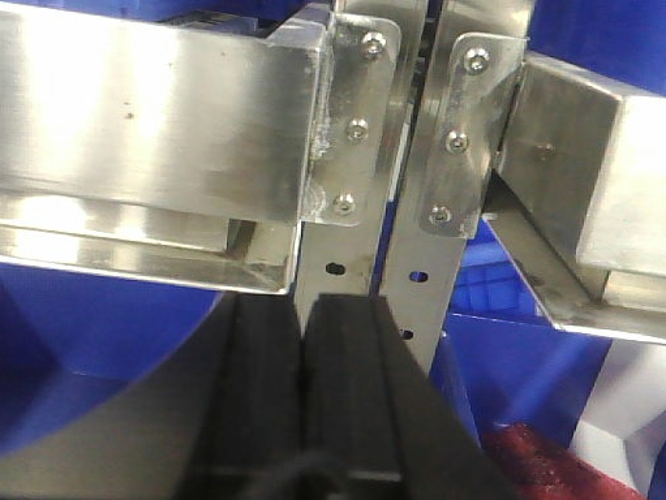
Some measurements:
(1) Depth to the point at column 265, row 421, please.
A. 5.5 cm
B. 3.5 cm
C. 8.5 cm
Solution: C
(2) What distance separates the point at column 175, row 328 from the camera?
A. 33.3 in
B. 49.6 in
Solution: A
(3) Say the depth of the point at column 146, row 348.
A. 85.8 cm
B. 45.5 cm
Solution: A
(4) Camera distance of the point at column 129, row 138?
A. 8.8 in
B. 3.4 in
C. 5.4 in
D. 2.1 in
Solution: A
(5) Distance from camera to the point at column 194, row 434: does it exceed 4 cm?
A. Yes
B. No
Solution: A
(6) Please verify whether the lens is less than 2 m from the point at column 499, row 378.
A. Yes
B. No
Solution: A
